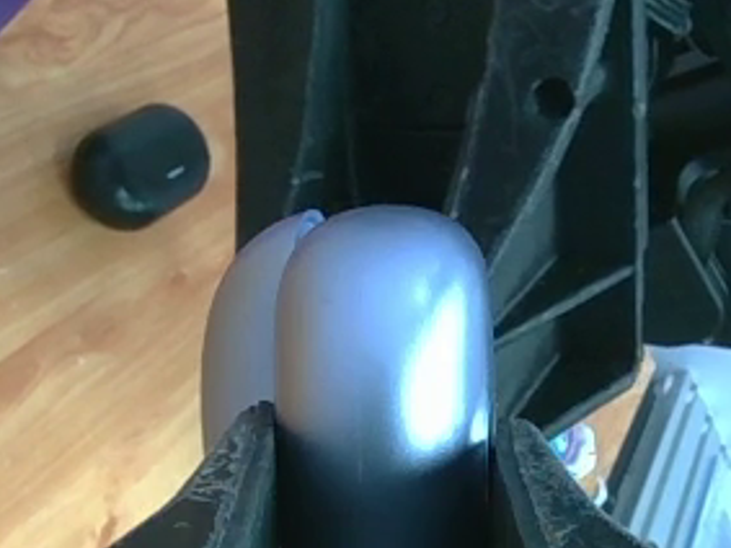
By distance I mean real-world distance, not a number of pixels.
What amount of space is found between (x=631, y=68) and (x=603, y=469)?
526 millimetres

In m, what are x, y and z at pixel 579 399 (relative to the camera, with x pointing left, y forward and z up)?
(-0.043, 0.221, -0.025)

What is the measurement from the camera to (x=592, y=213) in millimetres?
217

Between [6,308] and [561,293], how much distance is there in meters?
0.220

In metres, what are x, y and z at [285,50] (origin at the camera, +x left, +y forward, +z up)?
(0.015, 0.216, 0.043)

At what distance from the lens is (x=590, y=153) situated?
0.214 m

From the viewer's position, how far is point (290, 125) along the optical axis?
0.212m

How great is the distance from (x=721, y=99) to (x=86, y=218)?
0.226 m

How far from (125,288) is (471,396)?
295 millimetres

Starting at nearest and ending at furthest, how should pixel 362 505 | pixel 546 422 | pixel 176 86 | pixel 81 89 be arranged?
pixel 362 505 → pixel 546 422 → pixel 81 89 → pixel 176 86

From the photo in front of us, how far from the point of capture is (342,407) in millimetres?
131

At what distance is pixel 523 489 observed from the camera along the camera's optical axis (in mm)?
113

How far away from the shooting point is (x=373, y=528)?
0.132 m

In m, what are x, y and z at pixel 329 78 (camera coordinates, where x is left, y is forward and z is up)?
(0.007, 0.217, 0.037)

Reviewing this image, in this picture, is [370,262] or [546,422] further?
[546,422]

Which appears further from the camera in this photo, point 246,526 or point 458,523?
point 458,523

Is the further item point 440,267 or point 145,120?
point 145,120

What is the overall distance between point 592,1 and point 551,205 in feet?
0.135

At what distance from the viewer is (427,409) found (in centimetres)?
13.1

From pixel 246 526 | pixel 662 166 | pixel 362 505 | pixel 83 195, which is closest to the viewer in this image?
pixel 246 526

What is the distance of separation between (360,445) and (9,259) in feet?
0.889

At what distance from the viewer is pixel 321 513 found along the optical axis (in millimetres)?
133

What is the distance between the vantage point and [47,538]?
1.154 feet
